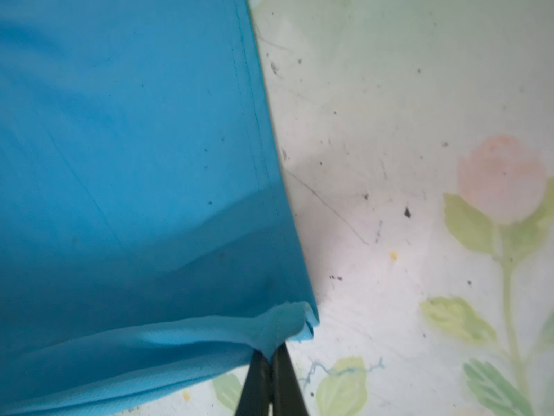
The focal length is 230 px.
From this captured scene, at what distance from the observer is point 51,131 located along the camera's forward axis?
199 millimetres

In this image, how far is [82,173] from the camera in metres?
0.194

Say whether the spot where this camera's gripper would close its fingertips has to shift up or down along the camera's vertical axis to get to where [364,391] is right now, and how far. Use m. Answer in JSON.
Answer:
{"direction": "down", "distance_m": 0.064}

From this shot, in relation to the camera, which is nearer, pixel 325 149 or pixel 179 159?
pixel 325 149

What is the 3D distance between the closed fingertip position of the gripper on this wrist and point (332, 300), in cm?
8.0

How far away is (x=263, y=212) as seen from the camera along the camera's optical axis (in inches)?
6.54

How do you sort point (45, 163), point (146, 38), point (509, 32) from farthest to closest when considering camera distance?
1. point (45, 163)
2. point (146, 38)
3. point (509, 32)

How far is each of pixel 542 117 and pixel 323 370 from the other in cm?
19.2

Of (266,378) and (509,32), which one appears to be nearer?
(266,378)

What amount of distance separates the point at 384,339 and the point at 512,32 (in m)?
0.180

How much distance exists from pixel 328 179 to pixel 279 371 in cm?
11.3

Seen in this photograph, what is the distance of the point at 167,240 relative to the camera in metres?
0.180

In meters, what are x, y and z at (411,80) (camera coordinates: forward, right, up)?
(0.144, 0.080, 0.070)

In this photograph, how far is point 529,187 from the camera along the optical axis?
0.437 ft

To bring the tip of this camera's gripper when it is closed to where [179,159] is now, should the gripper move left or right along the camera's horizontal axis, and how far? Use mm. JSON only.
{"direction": "left", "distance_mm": 71}

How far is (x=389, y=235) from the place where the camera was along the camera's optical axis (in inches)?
5.91

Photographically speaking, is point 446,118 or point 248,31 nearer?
point 446,118

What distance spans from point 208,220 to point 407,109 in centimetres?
14.8

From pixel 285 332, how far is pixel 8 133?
0.295 m

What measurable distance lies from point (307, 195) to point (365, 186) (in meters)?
0.037

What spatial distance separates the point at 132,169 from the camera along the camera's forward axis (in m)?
0.184

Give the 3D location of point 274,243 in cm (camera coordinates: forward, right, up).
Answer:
(16.5, -0.2, -2.4)

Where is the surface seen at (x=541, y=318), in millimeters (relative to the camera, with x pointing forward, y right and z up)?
(134, 151, -59)

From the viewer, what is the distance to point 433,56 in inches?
5.55

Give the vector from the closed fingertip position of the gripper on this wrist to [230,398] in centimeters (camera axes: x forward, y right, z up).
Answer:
(8.9, -3.4, -9.0)

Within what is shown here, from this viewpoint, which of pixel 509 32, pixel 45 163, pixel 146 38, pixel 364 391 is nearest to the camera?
pixel 509 32

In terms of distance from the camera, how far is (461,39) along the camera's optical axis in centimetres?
13.8
